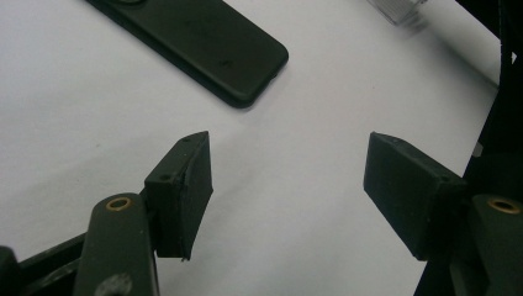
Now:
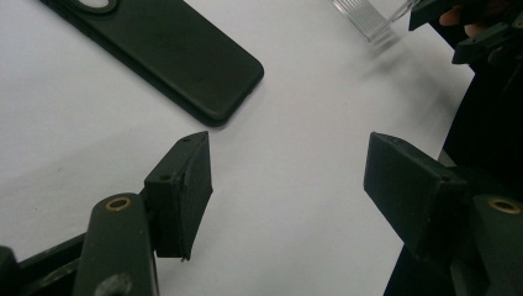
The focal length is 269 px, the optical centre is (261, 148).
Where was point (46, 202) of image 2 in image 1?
[87, 175]
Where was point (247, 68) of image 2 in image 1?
[271, 51]
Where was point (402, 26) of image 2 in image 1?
[432, 8]
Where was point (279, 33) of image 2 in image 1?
[302, 19]
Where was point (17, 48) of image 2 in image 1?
[60, 38]
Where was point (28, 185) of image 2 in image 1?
[72, 160]
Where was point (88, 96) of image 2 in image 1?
[122, 80]
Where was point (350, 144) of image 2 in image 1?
[379, 127]
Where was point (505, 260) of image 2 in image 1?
on the gripper
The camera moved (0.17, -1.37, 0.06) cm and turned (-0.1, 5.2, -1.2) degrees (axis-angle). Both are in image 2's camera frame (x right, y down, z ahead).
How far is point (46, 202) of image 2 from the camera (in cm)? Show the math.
In image 1: (87, 175)
Lens distortion: small
Corrected for the turn = (87, 175) rotated by (0.1, -5.2, 1.2) degrees = (50, 172)
Shift in y = 172 - 202 = -30 px
Pixels from centre = 172 - 148 = 24 px
Depth = (focal length · move down - pixels from centre · move ahead) / shift = (269 · (-1.37) - 24 · 0.06) / (-30) = (-368.53 - 1.44) / (-30) = -369.97 / (-30) = 12.3 cm
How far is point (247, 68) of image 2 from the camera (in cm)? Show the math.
In image 1: (271, 51)
Lens distortion: small
Corrected for the turn = (271, 51) rotated by (0.1, -5.2, 1.2) degrees = (249, 50)
Shift in y = 50 - 68 = -18 px
Pixels from centre = 50 - 148 = -98 px
Depth = (focal length · move down - pixels from centre · move ahead) / shift = (269 · (-1.37) - (-98) · 0.06) / (-18) = (-368.53 - (-5.88)) / (-18) = -362.65 / (-18) = 20.1 cm
